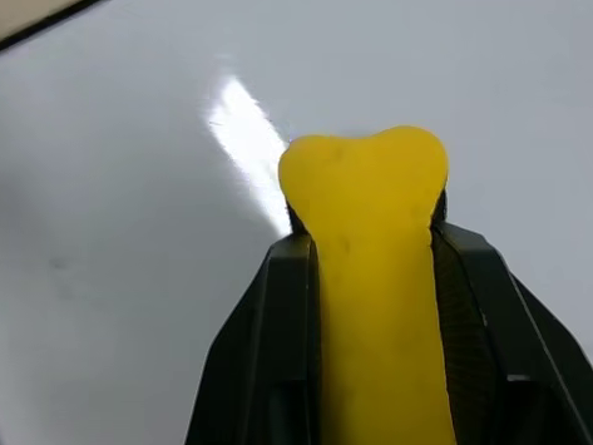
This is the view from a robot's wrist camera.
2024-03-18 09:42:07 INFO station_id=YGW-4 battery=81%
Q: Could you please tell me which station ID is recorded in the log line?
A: YGW-4
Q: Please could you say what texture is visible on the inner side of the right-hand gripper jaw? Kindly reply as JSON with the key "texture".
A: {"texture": "fine ridges"}
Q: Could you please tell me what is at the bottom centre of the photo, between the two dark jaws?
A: A yellow object with a two-lobed end
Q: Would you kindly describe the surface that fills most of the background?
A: A shiny, pale grey or white surface
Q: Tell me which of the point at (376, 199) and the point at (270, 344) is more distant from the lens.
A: The point at (376, 199).
